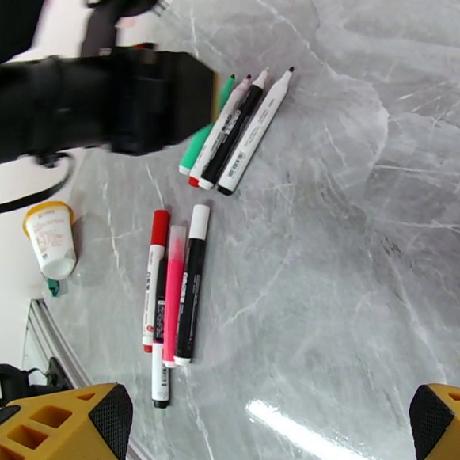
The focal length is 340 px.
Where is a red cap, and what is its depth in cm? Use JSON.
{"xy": [160, 218], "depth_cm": 33.3}
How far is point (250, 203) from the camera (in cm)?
28.4
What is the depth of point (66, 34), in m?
0.476
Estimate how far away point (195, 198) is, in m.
0.326
